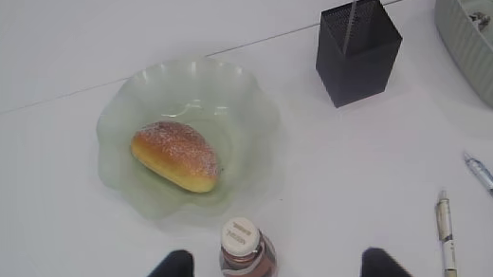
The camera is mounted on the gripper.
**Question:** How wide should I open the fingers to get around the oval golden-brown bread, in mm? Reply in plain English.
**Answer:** Side to side, the width of the oval golden-brown bread is about 67 millimetres.

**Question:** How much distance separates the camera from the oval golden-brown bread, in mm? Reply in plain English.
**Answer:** The oval golden-brown bread is at a depth of 532 millimetres.

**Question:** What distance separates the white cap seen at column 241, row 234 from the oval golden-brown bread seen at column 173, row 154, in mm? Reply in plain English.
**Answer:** As the crow flies, the white cap to the oval golden-brown bread is 184 millimetres.

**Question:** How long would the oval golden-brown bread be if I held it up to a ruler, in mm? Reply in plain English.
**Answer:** Along its longest axis, the oval golden-brown bread measures 108 millimetres.

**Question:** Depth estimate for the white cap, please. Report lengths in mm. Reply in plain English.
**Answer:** The camera sees the white cap at a depth of 383 millimetres.

